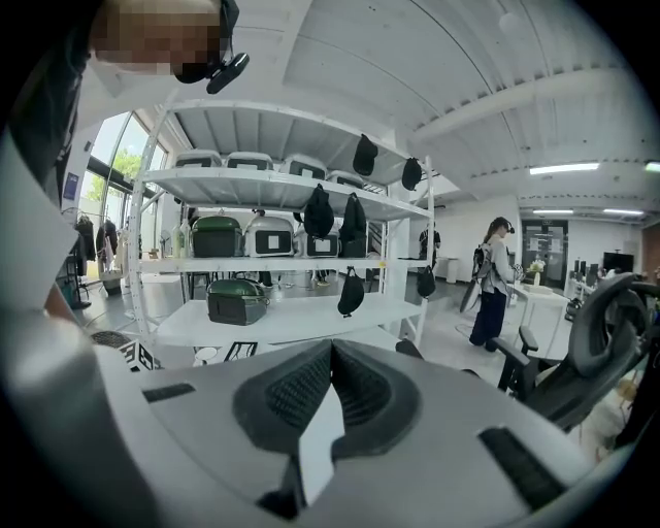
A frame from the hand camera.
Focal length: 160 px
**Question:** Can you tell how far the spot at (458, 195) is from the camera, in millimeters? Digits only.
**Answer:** 3246

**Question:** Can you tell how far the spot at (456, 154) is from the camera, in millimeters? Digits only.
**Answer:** 1965

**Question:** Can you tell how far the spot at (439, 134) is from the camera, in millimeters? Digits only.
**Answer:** 1504

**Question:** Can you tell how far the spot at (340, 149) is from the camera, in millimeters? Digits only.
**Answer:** 1016

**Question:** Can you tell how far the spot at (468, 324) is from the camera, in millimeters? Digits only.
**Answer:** 2030

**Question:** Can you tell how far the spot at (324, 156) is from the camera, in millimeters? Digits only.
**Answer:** 1139

